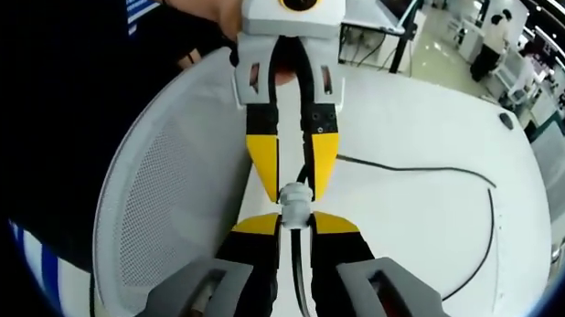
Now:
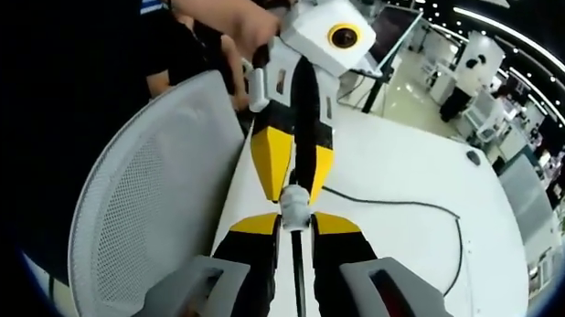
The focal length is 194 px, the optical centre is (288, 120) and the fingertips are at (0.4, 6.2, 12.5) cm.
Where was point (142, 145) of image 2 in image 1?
[157, 133]
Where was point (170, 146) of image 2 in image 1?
[188, 128]
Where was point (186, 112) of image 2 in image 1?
[199, 93]
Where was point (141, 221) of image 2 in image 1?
[164, 206]
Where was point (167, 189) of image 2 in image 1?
[189, 172]
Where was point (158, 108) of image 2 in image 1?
[169, 95]
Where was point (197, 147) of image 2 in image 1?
[215, 126]
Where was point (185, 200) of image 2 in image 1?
[210, 179]
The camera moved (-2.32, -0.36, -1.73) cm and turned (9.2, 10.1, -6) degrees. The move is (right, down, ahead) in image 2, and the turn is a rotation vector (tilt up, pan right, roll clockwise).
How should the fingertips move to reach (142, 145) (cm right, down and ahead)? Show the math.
Same point in image 1: (157, 133)
Lens distortion: too large to triangulate
Depth: about 19.6 cm
Right of the camera: about -18.9 cm
Down from the camera: about 3.3 cm
Offset = (right, down, depth) - fingertips = (-18.9, 3.3, 19.6) - (0.4, 6.2, 12.5) = (-19.3, -2.9, 7.1) cm
Would closing now pinch that exact spot? no
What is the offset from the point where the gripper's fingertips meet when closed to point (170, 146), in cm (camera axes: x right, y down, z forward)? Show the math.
Same point in image 1: (188, 128)
Lens distortion: too large to triangulate
Depth: about 24.2 cm
Right of the camera: about -17.1 cm
Down from the camera: about 3.8 cm
Offset = (right, down, depth) - fingertips = (-17.1, 3.8, 24.2) - (0.4, 6.2, 12.5) = (-17.5, -2.4, 11.7) cm
Would closing now pinch that exact spot? no
